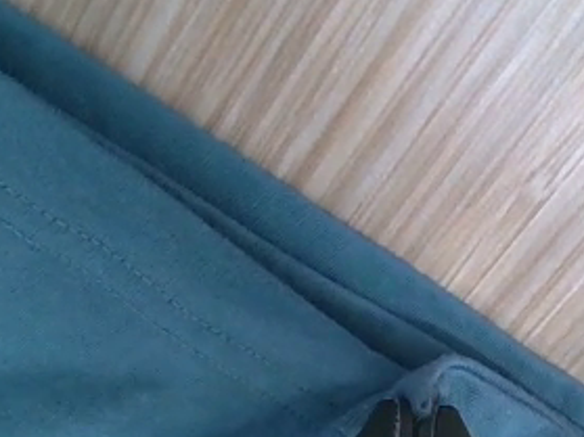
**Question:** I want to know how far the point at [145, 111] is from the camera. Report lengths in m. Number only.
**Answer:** 0.137

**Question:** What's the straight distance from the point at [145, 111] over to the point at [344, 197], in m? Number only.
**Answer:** 0.035

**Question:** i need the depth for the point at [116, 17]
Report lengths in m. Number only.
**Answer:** 0.132

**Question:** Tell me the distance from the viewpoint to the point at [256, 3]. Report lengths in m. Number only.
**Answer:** 0.131

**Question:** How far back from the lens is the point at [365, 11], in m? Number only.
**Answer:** 0.131

